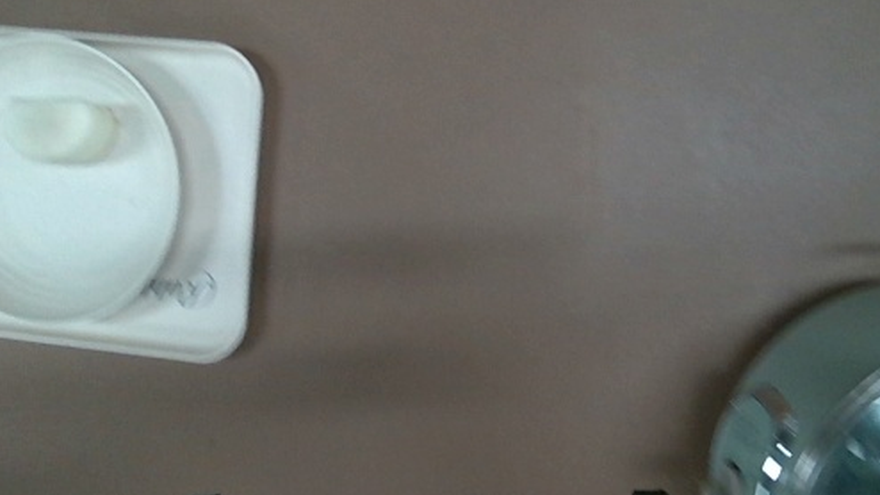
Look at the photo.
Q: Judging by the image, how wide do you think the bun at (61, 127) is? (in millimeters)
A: 44 millimeters, roughly.
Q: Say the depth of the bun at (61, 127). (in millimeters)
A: Roughly 466 millimeters from the viewpoint.
